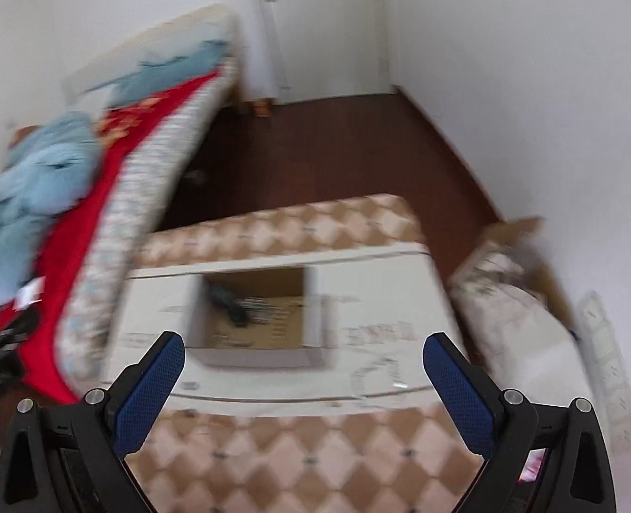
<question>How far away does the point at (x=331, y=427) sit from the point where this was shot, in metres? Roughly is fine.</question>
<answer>0.32 metres.</answer>
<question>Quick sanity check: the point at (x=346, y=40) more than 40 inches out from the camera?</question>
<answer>Yep.</answer>
